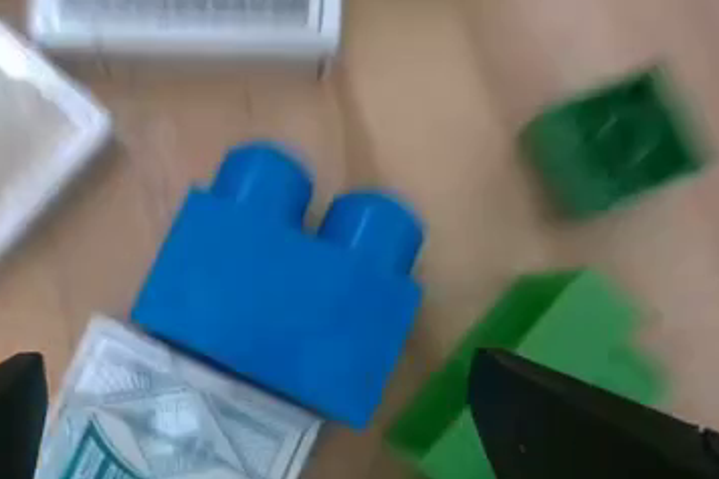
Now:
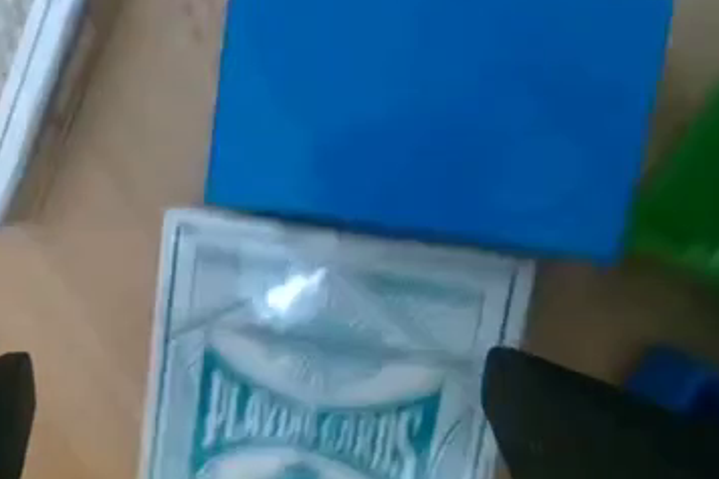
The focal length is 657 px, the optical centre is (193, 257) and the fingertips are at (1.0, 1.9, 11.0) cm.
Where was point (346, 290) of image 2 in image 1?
[197, 406]
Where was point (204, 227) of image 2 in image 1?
[116, 334]
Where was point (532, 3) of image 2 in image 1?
[352, 266]
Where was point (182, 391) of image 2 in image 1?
[62, 448]
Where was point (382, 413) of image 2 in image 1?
out of view
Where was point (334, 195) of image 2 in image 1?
[213, 337]
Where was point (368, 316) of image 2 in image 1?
[208, 429]
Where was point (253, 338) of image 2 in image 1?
[126, 423]
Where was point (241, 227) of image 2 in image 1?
[141, 342]
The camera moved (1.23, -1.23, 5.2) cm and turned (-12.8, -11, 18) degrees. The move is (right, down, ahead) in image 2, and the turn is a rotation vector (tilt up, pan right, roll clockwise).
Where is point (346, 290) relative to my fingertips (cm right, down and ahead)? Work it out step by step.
Same point in image 1: (197, 406)
Lens distortion: small
With the camera's turn undone = (197, 406) rotated by (12.8, 11, -18) degrees = (345, 232)
Shift in y = 232 - 290 = -58 px
Pixels from centre = 232 - 257 = -25 px
Depth = (focal length * move down - pixels from centre * move ahead) / shift = (657 * (-1.23) - (-25) * 5.2) / (-58) = (-808.11 - (-130)) / (-58) = -678.11 / (-58) = 11.7 cm
Right of the camera = (x - centre x) * depth / focal length = (346 - 193) * 11.7 / 657 = 2.7 cm
Down from the camera = (y - centre y) * depth / focal length = (290 - 257) * 11.7 / 657 = 0.6 cm
Offset = (right, down, depth) - fingertips = (2.7, 0.6, 11.7) - (1.0, 1.9, 11.0) = (1.7, -1.3, 0.7) cm
Is that point where the fingertips would close? maybe
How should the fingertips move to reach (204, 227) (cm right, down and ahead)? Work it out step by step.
Same point in image 1: (116, 334)
Lens distortion: small
With the camera's turn undone = (116, 334) rotated by (12.8, 11, -18) degrees = (246, 189)
Shift in x = 246 - 204 = 42 px
Pixels from centre = 246 - 193 = 53 px
Depth = (focal length * move right - pixels from centre * move ahead) / shift = (657 * 1.23 - 53 * 5.2) / 42 = (808.11 - 275.6) / 42 = 532.51 / 42 = 12.7 cm
Right of the camera = (x - centre x) * depth / focal length = (204 - 193) * 12.7 / 657 = 0.2 cm
Down from the camera = (y - centre y) * depth / focal length = (227 - 257) * 12.7 / 657 = -0.6 cm
Offset = (right, down, depth) - fingertips = (0.2, -0.6, 12.7) - (1.0, 1.9, 11.0) = (-0.8, -2.5, 1.7) cm
Is that point where the fingertips would close? no
